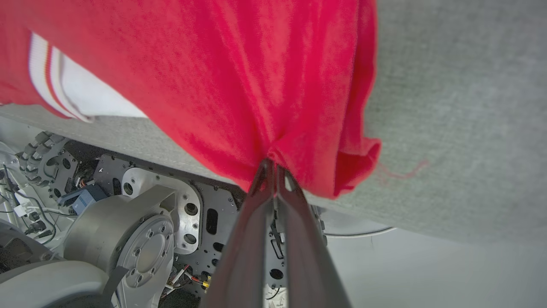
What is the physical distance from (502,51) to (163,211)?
1.389 feet

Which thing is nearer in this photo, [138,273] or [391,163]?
[391,163]

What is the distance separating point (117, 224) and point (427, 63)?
0.376 metres

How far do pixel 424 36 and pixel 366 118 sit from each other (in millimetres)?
33

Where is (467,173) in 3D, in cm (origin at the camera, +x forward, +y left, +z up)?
(8.2, -8.0, -0.9)

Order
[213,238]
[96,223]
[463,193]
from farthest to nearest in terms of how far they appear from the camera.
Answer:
[213,238], [96,223], [463,193]

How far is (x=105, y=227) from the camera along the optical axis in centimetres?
28.5

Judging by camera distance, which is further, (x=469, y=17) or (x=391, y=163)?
(x=391, y=163)

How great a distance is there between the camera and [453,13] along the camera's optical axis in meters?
0.063

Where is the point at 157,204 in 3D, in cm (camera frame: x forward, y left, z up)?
(34.7, 19.5, -8.9)

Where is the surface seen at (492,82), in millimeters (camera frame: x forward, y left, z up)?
(67, -75, 23)

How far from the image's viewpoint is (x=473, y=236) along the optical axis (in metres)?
0.095

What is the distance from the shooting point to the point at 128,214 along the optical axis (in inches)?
12.11

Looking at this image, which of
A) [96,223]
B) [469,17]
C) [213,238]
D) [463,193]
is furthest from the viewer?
[213,238]

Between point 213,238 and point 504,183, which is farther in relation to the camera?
point 213,238

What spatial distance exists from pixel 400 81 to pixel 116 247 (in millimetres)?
362

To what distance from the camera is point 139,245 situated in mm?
300

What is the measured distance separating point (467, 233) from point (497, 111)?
0.201 feet

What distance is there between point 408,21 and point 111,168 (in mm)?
513

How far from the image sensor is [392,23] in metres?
0.067

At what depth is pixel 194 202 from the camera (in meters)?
0.396

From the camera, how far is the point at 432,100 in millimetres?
74

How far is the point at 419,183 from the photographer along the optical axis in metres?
0.091
